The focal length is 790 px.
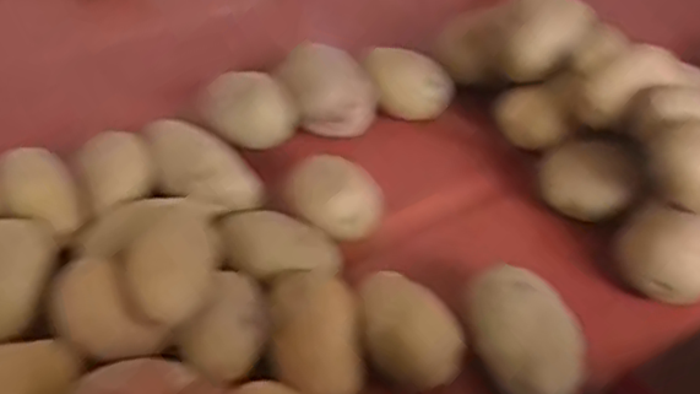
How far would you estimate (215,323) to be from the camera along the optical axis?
0.431m

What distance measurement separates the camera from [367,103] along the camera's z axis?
565mm

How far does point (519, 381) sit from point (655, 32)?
815 mm

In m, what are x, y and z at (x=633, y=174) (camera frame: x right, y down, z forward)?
(0.182, -0.014, 0.505)

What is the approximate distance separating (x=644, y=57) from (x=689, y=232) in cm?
12.6

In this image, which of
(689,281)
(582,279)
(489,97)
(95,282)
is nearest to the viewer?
(95,282)

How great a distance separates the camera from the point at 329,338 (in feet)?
1.411

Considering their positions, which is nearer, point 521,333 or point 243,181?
point 521,333

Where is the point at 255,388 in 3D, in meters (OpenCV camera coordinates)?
(-0.047, 0.095, 0.391)

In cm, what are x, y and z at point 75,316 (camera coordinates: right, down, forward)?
(-14.3, 6.2, 41.1)

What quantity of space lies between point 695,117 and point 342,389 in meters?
0.266

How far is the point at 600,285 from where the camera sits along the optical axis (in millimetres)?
519

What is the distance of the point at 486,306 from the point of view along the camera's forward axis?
1.450 ft

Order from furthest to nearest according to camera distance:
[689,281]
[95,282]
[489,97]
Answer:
[489,97], [689,281], [95,282]

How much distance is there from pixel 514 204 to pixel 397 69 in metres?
0.132

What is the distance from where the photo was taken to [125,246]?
1.395ft

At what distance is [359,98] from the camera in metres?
0.560

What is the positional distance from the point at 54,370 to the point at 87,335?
0.024m

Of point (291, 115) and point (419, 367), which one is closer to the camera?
point (419, 367)

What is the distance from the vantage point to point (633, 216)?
505mm

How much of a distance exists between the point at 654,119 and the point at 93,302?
34.3 cm

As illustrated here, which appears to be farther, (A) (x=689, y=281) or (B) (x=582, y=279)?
(B) (x=582, y=279)

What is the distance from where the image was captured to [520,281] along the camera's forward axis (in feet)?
1.474
